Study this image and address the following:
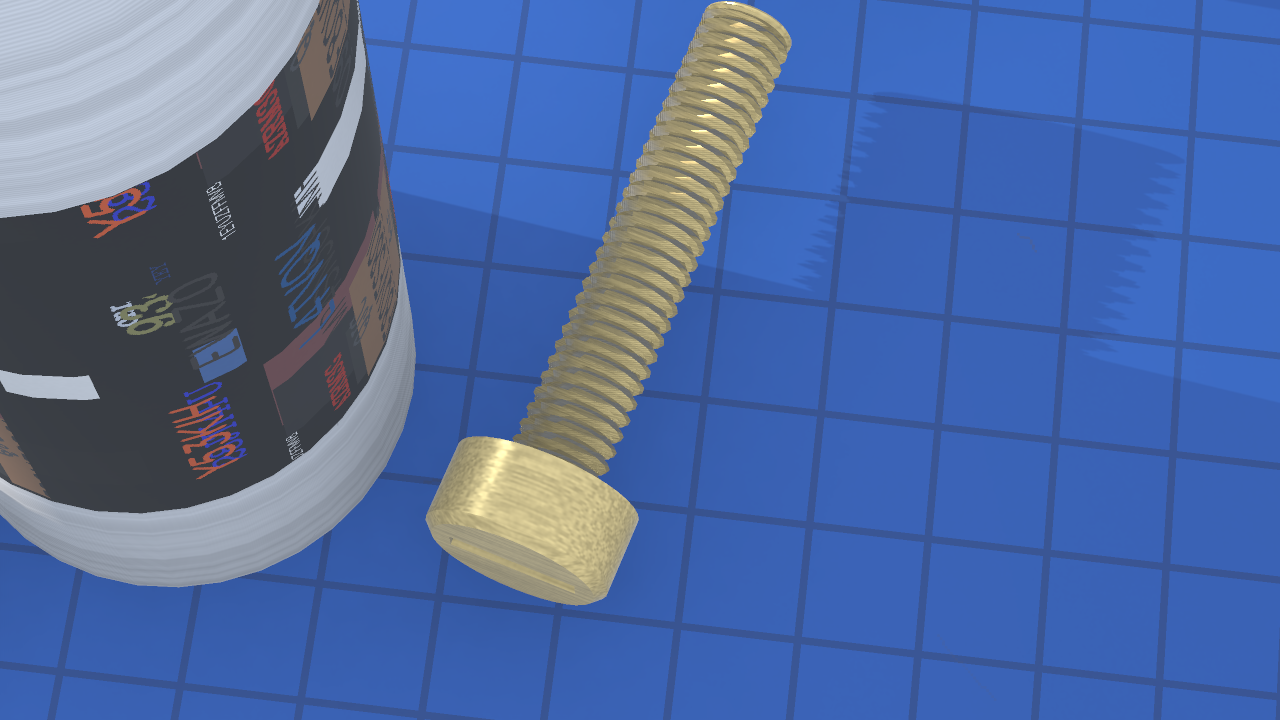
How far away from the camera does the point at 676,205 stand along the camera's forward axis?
0.47 metres

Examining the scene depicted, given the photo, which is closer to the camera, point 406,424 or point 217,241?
point 217,241

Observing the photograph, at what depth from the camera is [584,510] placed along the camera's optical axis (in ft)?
1.45

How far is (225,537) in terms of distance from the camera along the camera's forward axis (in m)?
0.45

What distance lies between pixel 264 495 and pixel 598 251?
0.07 meters

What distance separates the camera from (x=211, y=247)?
13.81 inches

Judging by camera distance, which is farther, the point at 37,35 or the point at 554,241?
the point at 554,241

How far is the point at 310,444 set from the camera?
430 millimetres

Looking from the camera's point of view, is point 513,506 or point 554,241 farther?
point 554,241

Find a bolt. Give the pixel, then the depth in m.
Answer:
[613,332], 0.458 m

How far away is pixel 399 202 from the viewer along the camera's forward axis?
0.49 m

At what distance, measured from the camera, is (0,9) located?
11.27 inches

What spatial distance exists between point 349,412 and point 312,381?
0.03 meters

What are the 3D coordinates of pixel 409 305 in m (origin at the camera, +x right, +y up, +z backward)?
(-0.037, 0.009, -0.473)

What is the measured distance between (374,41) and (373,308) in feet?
0.30

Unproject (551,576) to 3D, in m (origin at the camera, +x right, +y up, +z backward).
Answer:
(-0.014, -0.033, -0.448)

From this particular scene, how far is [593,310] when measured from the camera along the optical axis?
1.507 feet

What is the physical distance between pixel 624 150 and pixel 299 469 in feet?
0.30
